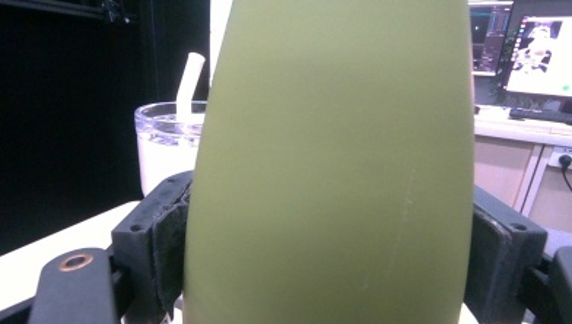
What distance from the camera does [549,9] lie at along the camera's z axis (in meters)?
1.455

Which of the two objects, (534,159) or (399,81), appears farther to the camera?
(534,159)

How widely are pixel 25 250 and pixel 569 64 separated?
2.011 meters

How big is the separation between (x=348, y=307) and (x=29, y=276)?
0.523 m

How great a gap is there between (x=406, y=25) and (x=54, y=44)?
4.592 feet

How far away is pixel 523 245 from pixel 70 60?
1445mm

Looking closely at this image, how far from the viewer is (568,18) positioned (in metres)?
1.416

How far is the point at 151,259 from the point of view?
0.228ft

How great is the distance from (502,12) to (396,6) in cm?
193.7

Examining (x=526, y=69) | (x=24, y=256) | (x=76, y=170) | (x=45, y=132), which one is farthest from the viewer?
(x=526, y=69)

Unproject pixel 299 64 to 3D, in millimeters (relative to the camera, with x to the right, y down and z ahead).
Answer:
(2, -17, 56)

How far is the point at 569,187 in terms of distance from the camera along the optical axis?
1239mm

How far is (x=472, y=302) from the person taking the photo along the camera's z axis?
0.078m

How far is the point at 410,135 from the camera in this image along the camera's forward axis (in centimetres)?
5.6

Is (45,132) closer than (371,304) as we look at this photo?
No

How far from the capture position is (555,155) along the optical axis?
1.239 metres

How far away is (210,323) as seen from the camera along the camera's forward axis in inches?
2.54

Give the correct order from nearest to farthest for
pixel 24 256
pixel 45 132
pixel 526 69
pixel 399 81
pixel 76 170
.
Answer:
1. pixel 399 81
2. pixel 24 256
3. pixel 45 132
4. pixel 76 170
5. pixel 526 69

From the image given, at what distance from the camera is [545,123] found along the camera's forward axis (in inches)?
51.91

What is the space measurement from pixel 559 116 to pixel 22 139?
211.7cm

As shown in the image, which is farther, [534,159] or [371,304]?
[534,159]

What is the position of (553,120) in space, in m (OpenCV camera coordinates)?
(1.120, -0.174, 1.332)

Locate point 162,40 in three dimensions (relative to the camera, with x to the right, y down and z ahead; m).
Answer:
(-0.537, -0.531, 1.377)
